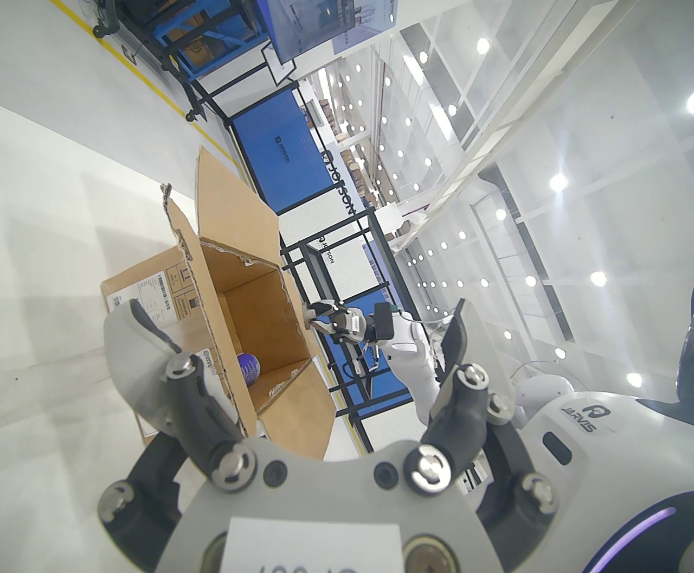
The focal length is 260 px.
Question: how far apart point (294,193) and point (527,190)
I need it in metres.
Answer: around 3.99 metres

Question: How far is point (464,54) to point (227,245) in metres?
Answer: around 5.38 metres

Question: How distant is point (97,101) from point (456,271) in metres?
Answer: around 6.37 metres

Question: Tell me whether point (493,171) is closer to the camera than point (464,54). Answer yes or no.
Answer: no

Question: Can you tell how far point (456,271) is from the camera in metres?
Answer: around 6.04 metres

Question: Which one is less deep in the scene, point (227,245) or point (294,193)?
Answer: point (227,245)

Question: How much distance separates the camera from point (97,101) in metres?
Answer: around 1.33 metres

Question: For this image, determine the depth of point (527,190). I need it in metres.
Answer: around 4.31 metres

